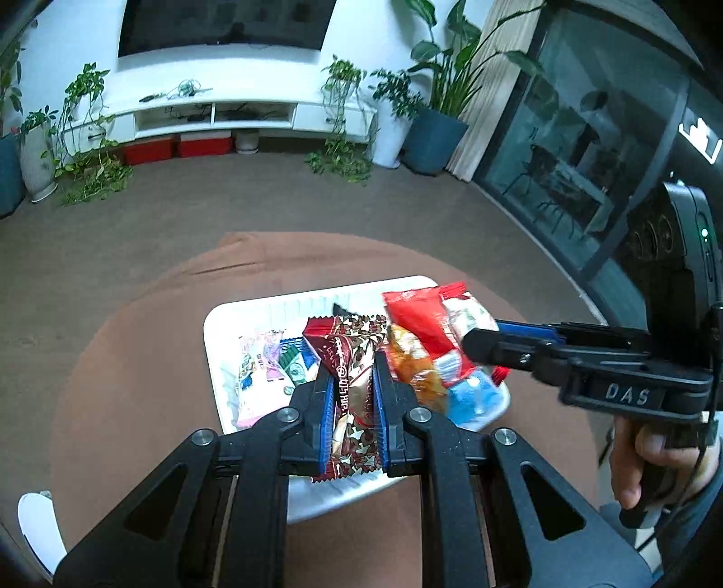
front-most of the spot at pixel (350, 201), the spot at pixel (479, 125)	the spot at pixel (350, 201)
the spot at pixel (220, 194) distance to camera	1.28 meters
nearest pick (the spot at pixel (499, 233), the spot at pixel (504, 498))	the spot at pixel (504, 498)
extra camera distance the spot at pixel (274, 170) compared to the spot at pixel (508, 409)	1.25 meters
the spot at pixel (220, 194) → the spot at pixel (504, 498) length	1.53 meters
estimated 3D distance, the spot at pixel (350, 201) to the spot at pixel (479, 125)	1.68 meters
